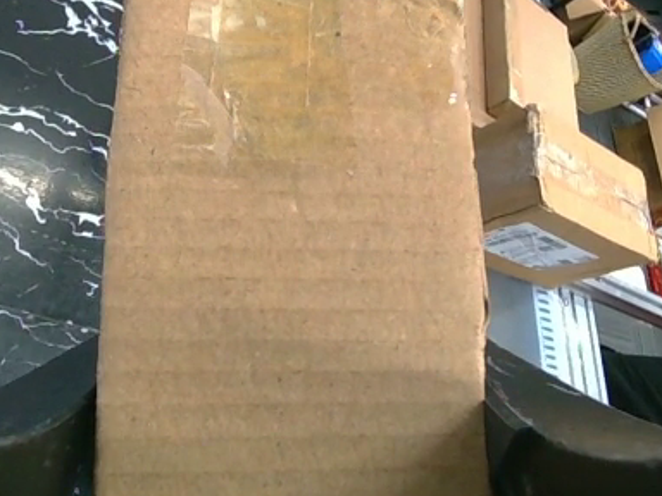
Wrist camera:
Find the difference in distance from the camera, point [549, 247] versus point [285, 164]. (Unit: centimeters) 59.3 centimeters
Say the depth of point [526, 464]. (Unit: centimeters) 7.1 centimeters
Say the depth of point [373, 166]. (Unit: centimeters) 9.2 centimeters
Camera-to-point [49, 31] range (centimeters)? 49.9 centimeters
Checking: how far is point [626, 124] from my camera right now (centimeters)? 318.9 centimeters
What's the depth of point [368, 324] in this frame (centimeters)? 8.7 centimeters
